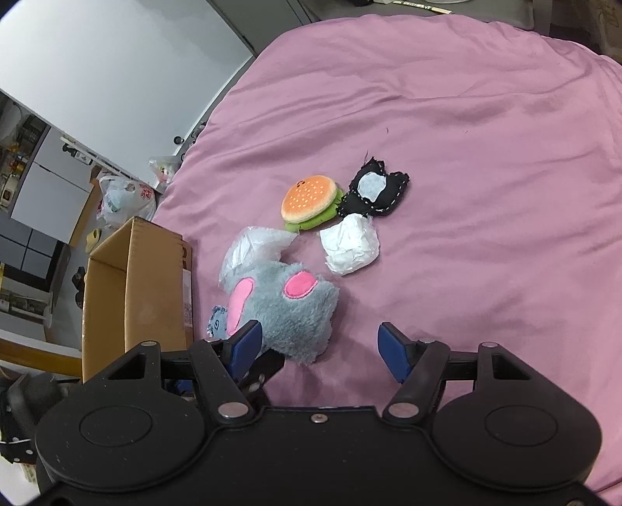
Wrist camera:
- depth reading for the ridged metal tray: can't see any ridged metal tray
- point (368,152) depth from viewpoint: 27 centimeters
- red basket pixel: not in this picture
- black stitched toy in view: true
- point (140,126) depth (from camera): 102 centimeters
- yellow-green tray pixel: not in the image
- farther-by the burger plush at (311,202) vs point (472,323): 8 centimeters
